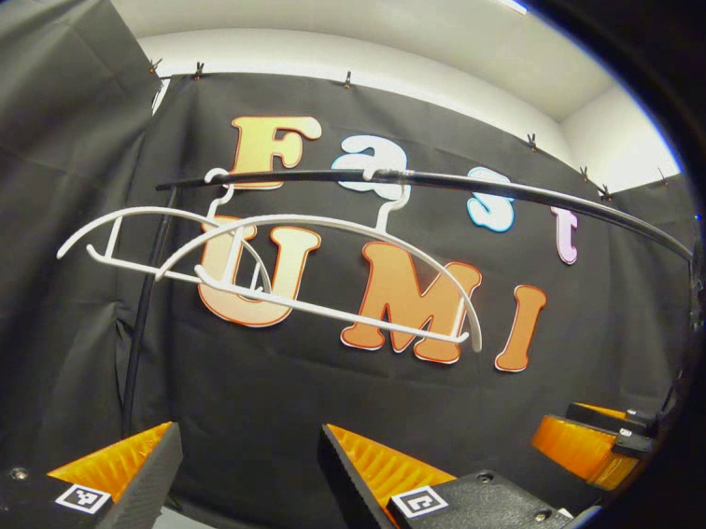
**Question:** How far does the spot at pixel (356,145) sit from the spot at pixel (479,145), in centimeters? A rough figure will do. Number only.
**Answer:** 50

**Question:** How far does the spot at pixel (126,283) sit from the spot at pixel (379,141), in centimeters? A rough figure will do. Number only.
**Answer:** 91

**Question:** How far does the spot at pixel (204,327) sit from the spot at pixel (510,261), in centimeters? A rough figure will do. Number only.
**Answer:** 96

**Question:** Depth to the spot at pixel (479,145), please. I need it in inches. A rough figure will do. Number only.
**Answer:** 38

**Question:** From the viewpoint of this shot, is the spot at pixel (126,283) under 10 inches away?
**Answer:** Nope

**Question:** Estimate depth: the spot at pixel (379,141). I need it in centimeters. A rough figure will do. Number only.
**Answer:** 86

